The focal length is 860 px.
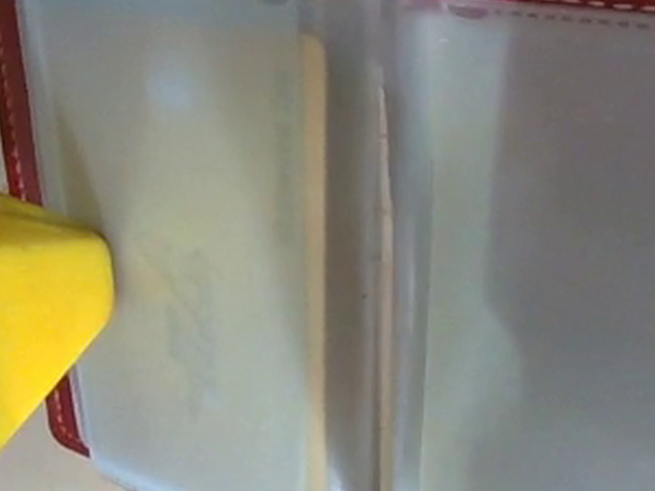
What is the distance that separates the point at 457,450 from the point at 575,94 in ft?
0.185

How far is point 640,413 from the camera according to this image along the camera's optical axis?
0.362ft

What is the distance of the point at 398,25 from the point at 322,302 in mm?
43

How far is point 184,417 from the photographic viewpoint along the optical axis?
0.158m

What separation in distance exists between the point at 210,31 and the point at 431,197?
4.2 centimetres

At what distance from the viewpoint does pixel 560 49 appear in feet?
0.337

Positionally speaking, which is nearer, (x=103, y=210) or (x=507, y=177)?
(x=507, y=177)

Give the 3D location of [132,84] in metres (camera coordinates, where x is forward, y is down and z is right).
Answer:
(0.141, -0.026, -0.031)

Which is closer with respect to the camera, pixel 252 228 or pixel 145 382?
pixel 252 228

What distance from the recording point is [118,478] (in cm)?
17.8

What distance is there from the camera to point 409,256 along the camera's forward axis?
0.395ft

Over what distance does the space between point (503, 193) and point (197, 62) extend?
0.167ft

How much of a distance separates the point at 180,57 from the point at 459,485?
79 millimetres

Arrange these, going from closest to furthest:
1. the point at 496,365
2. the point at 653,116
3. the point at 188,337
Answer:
the point at 653,116, the point at 496,365, the point at 188,337

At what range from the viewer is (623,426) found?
4.43 inches

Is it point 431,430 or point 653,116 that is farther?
point 431,430

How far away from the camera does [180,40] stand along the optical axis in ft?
0.436

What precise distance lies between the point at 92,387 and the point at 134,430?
13 millimetres

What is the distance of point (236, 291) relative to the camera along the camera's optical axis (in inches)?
5.49

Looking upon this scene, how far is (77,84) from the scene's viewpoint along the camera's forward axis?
14.9 centimetres

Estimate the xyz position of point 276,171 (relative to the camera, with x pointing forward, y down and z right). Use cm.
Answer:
(12.9, -1.1, -0.7)

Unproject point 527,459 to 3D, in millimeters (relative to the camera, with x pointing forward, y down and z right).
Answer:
(123, 32, 29)

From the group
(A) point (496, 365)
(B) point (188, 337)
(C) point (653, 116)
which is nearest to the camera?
(C) point (653, 116)
